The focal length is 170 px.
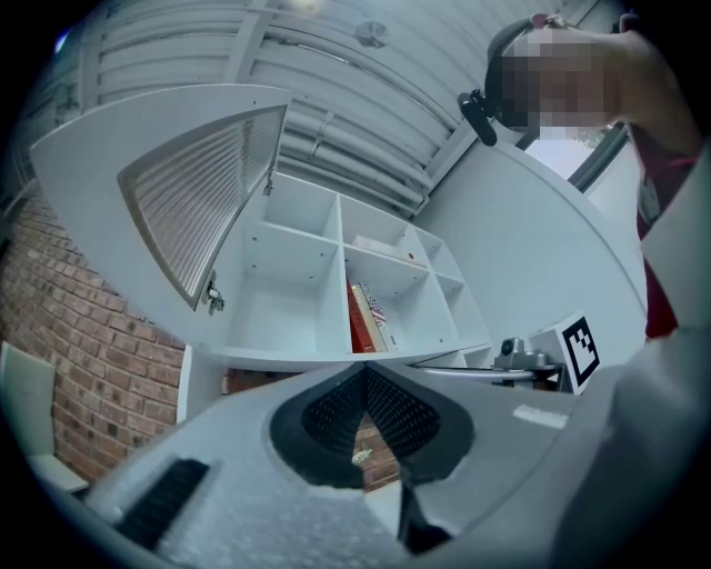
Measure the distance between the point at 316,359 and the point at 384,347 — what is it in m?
0.233

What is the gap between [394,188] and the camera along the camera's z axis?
1264mm

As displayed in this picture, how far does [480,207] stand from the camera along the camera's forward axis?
3.533 feet

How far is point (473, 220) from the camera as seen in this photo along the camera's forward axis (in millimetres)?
1122

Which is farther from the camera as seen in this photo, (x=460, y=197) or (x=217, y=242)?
(x=460, y=197)

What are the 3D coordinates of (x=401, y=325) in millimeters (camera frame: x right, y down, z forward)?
(198, 200, 754)

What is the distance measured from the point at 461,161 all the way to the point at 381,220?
1.300m

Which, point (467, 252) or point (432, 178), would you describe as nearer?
point (467, 252)

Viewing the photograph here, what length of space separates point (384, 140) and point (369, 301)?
1.573 metres

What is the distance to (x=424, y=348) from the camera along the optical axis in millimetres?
618

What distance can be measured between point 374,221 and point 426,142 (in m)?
1.292

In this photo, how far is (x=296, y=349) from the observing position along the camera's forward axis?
48.7cm

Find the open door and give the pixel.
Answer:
(188, 201)

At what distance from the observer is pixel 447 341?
542 mm

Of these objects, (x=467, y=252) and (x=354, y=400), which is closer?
(x=354, y=400)

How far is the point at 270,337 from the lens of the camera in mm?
471

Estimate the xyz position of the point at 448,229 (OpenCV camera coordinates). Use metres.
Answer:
(0.783, -0.464, 1.338)

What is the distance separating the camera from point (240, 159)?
0.757 feet
